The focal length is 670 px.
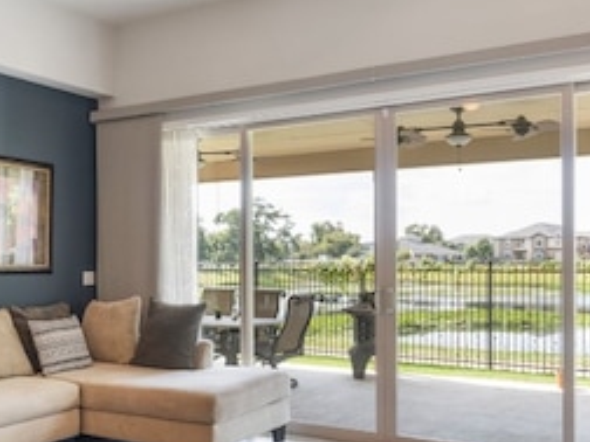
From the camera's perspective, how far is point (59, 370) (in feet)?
15.3

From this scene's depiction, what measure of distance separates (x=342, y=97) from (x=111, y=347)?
8.26ft

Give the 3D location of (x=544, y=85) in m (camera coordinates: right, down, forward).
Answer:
(1.47, -0.79, 4.01)

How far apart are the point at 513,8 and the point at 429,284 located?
1.78 metres

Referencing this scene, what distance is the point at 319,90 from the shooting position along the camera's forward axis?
466 cm

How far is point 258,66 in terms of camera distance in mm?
4885

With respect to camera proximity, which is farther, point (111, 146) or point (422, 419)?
point (111, 146)

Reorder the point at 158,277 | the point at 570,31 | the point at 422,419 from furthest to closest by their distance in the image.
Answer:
the point at 158,277 → the point at 422,419 → the point at 570,31

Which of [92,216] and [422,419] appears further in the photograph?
[92,216]

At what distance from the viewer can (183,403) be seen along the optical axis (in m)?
3.98

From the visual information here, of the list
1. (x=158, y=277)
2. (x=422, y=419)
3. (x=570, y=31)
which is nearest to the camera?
(x=570, y=31)

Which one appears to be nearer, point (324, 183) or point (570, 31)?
point (570, 31)

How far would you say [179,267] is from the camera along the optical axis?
5.31 m

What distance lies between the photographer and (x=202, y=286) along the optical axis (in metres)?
5.40

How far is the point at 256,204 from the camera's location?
16.9ft

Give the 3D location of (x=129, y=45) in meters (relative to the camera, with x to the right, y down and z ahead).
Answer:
(-1.34, -1.42, 5.57)

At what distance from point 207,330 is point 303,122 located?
1801 mm

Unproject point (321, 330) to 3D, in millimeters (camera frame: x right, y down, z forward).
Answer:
(200, 824, 4942)

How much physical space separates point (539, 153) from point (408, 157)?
0.84 meters

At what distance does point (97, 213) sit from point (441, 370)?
10.3 ft

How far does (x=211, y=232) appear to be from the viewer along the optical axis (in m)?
5.36

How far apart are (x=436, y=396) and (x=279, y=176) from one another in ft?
6.56

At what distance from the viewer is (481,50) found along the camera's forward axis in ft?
13.3
